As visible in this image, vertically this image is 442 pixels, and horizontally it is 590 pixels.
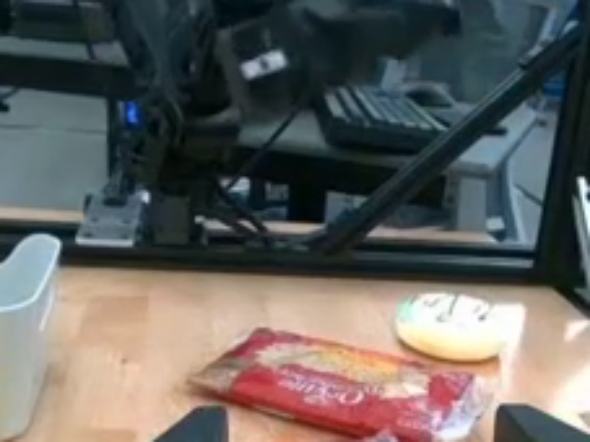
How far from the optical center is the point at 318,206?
1.049 m

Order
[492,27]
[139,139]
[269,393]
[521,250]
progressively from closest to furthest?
[269,393] → [139,139] → [521,250] → [492,27]

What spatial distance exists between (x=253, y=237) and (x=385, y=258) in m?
0.124

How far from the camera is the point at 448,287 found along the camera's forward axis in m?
0.770

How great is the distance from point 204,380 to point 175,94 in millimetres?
258

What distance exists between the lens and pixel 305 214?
105.0 cm

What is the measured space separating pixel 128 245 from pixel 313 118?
442 millimetres

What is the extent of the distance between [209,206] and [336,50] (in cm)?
29.0

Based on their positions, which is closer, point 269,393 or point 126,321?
point 269,393

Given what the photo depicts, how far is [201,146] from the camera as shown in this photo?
2.348ft

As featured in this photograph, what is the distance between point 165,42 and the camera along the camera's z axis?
68.6 centimetres

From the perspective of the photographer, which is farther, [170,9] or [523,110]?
[523,110]

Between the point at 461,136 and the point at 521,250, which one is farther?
the point at 521,250

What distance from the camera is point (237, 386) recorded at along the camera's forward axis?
51.1 centimetres

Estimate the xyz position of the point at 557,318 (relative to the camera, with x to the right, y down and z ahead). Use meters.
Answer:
(0.220, 0.082, 0.707)

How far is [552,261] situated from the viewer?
0.787m

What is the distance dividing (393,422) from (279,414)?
2.72 inches

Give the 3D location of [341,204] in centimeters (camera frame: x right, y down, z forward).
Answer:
(5.6, -1.9, 103.4)

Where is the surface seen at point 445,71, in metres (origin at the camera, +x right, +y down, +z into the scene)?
(0.308, -0.303, 1.761)

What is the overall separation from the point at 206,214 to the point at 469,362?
0.286 meters

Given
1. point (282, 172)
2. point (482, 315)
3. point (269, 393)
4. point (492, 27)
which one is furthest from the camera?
point (492, 27)

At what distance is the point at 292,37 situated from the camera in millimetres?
524

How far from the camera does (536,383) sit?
0.580 metres
